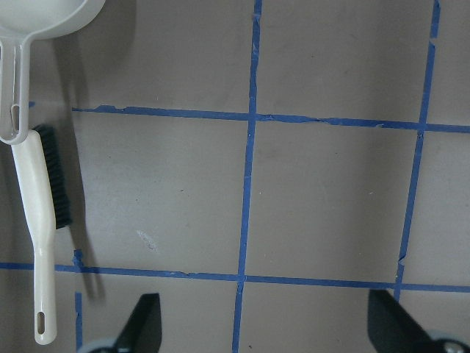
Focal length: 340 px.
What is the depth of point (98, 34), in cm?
45.8
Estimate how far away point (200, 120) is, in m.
0.47
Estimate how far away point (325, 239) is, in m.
0.50
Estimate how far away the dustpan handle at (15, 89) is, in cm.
40.5
